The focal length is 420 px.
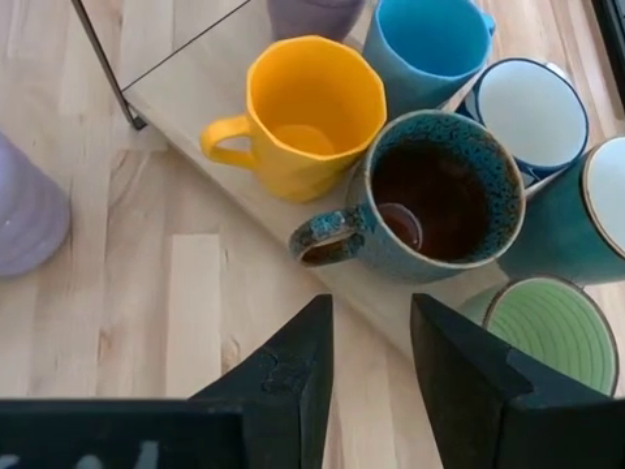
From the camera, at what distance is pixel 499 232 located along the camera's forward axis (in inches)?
10.02

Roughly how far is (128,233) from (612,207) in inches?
14.16

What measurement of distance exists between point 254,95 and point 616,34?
1.678 ft

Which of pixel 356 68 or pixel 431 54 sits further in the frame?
pixel 431 54

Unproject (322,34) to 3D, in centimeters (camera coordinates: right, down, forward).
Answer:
(0.8, -15.8, 33.4)

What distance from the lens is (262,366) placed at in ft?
0.22

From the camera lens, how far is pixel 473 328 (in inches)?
3.26

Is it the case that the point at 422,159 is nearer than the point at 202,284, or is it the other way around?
the point at 422,159

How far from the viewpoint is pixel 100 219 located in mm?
359

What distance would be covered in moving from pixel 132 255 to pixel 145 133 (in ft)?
0.37

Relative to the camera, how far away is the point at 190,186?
0.38 m

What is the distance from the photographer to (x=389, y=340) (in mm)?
337

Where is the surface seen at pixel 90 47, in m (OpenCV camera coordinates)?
(-0.206, -0.174, 0.403)

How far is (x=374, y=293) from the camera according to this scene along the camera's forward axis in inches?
13.33

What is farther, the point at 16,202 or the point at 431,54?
the point at 431,54

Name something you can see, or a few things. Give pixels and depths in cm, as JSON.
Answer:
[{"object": "brown-lined mug", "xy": [445, 196], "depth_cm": 30.7}, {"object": "pale board", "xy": [184, 97], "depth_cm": 35.7}]

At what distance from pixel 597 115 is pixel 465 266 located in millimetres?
400

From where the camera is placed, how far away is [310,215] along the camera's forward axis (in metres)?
0.35
